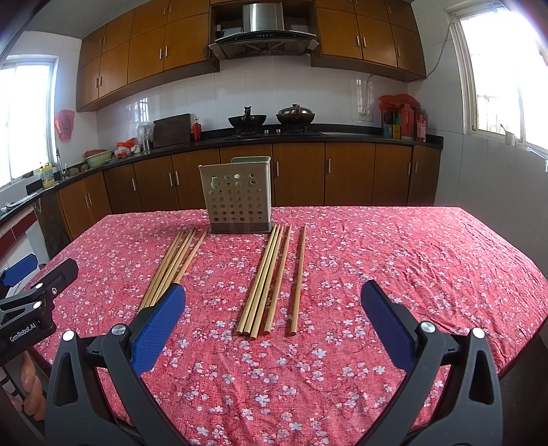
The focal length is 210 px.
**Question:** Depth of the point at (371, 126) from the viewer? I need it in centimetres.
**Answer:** 180.8

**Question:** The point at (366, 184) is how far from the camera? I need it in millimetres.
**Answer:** 1507

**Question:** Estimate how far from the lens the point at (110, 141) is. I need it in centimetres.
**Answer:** 174.3

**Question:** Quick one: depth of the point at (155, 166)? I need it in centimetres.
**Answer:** 138.3

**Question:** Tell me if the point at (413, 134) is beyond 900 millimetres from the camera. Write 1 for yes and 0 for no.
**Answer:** 1

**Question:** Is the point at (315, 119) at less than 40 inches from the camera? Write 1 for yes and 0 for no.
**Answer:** 0

